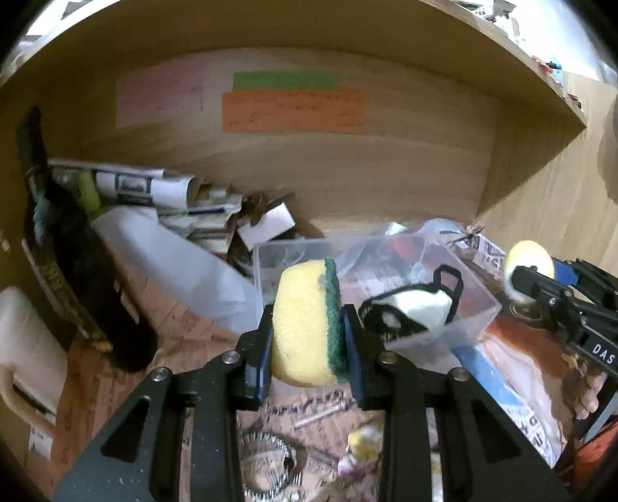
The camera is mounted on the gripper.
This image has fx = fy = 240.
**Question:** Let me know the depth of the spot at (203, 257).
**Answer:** 253 mm

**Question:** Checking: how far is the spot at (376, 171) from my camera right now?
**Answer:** 375 mm

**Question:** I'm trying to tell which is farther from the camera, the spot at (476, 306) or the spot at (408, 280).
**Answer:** The spot at (408, 280)

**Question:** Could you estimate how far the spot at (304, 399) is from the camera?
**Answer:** 198 mm

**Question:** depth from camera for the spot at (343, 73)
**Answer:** 275 mm

